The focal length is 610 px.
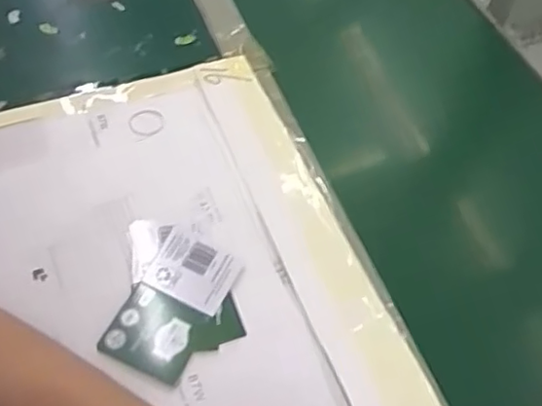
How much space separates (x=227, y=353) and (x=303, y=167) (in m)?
0.199

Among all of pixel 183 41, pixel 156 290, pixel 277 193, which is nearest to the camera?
pixel 156 290

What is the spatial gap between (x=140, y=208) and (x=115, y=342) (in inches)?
5.21

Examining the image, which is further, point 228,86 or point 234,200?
point 228,86

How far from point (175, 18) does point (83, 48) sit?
0.116 meters

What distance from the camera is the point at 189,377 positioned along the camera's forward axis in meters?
0.475

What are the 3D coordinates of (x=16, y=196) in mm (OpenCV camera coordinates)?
(-238, -6, 568)

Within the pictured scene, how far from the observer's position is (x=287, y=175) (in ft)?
1.908

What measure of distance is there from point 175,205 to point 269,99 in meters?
0.168

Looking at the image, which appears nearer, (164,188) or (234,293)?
(234,293)

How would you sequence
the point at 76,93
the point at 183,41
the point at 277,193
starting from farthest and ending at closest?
the point at 183,41, the point at 76,93, the point at 277,193

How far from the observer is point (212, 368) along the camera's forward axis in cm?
47.9

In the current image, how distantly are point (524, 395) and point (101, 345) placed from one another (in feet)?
1.671

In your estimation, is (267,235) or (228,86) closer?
(267,235)

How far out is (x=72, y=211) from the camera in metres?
0.559

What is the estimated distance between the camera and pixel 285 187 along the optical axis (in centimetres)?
57.3

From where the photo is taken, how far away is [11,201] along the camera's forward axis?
0.565 meters

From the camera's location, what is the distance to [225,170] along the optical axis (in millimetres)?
591

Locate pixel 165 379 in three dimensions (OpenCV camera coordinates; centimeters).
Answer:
(-8.1, 13.6, 47.2)

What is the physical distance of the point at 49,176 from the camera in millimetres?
581

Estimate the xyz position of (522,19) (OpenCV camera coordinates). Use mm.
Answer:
(308, -224, 751)

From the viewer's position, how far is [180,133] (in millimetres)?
616

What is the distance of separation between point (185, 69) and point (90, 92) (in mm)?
105
